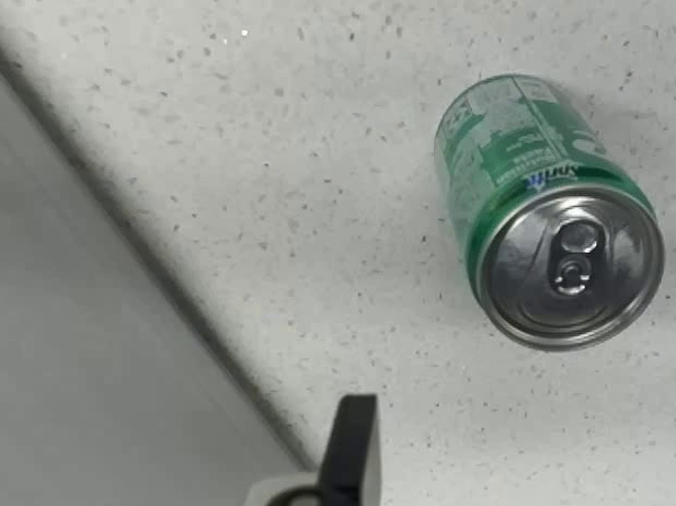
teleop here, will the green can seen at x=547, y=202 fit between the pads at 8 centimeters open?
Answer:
yep
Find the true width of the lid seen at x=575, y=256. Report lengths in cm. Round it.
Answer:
5 centimeters
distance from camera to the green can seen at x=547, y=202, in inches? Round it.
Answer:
8 inches
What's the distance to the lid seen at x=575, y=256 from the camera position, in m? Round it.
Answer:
0.22 meters
